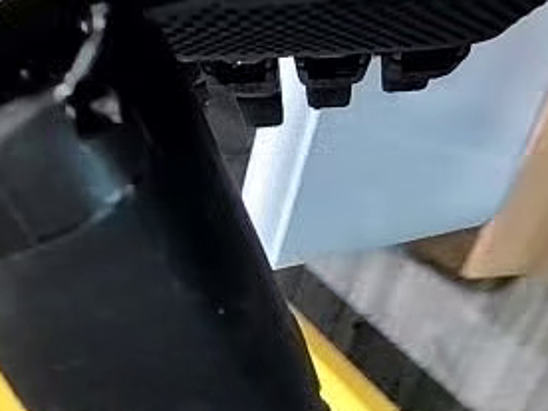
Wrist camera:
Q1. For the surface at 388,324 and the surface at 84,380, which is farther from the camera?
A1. The surface at 388,324.

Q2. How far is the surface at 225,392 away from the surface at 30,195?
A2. 3.2 cm.

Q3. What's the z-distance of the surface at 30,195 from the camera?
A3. 6.0 cm.

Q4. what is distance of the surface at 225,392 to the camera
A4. 7.1 cm.

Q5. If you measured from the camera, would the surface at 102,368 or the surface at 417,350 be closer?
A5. The surface at 102,368.

